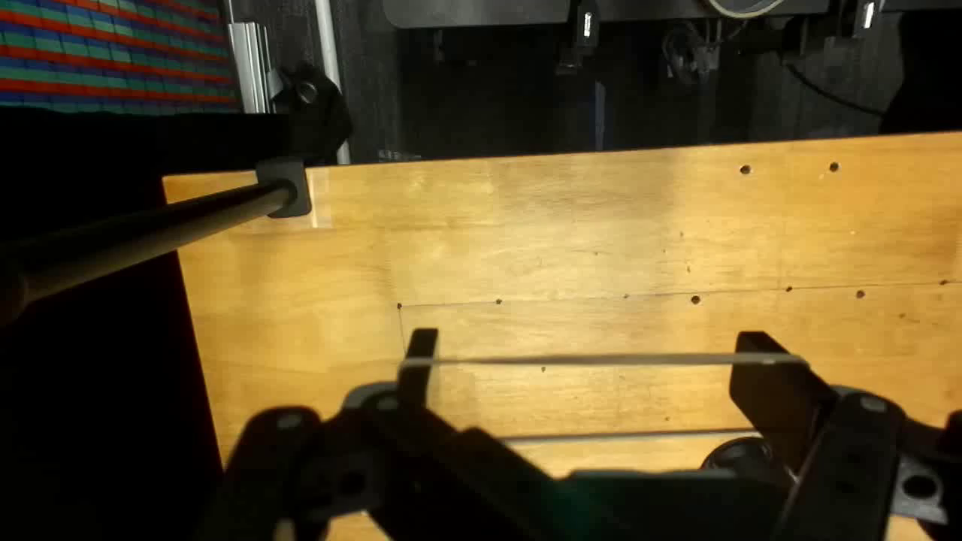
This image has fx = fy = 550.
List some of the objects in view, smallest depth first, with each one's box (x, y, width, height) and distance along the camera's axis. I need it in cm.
- black metal pole: [0, 180, 298, 145], 24.8 cm
- black round object: [701, 437, 93, 49], 57.6 cm
- white pole: [316, 0, 34, 165], 129.5 cm

